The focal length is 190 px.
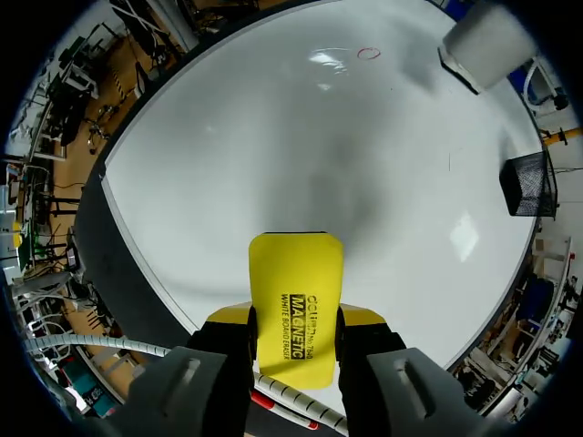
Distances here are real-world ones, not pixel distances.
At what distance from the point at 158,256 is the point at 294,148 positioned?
7.05 inches

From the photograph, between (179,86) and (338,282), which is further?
(179,86)

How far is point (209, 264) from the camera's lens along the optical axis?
16.6cm

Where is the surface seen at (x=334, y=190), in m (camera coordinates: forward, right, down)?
(0.161, 0.033, -0.028)

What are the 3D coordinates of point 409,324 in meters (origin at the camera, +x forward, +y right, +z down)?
(0.164, 0.125, 0.112)

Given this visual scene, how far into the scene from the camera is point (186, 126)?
0.16 meters

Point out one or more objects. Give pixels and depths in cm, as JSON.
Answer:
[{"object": "yellow eraser", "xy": [296, 283], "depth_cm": 9.0}]

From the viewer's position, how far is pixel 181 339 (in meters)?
0.17

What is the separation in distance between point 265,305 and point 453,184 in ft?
0.72

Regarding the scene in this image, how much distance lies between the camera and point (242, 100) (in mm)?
161

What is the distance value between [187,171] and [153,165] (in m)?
0.05

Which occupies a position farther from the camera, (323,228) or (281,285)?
(323,228)

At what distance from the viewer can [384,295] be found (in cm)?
16.3

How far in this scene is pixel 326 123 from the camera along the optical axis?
16.0 cm

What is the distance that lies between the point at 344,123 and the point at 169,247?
0.21m

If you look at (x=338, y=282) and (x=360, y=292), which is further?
(x=360, y=292)

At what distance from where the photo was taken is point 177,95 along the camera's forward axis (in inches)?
6.38

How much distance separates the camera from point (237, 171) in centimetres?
16.3
